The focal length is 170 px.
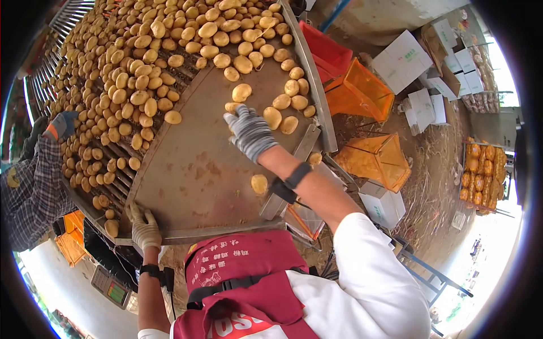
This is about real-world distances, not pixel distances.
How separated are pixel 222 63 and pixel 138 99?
0.795ft

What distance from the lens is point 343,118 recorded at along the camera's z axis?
119.8cm

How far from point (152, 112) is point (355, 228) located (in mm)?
519

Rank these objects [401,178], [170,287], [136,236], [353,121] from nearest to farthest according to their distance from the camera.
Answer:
[170,287] → [136,236] → [401,178] → [353,121]

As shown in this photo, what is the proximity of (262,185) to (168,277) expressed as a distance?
1.159 feet

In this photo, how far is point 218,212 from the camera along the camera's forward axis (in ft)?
1.563

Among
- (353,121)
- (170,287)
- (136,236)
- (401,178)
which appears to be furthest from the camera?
(353,121)

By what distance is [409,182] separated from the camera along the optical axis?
132.6 centimetres

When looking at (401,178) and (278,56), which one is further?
(401,178)

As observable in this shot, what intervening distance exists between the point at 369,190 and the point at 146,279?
1.403 m

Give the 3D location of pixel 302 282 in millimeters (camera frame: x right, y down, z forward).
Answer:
(56, 168, 209)

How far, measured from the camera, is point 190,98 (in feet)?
1.351

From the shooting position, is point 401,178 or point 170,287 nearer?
point 170,287

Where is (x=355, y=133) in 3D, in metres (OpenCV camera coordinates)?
(0.726, -0.270, 1.227)

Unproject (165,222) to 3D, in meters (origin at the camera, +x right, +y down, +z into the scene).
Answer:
(-0.296, 0.164, 0.441)

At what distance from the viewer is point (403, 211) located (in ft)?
3.488

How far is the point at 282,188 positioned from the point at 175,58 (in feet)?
1.467

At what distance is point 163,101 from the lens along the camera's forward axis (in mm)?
374

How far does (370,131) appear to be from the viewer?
4.129 feet

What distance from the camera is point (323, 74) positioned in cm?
66.4

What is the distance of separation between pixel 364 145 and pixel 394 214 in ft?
2.187

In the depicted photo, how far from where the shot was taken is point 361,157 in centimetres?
101.2
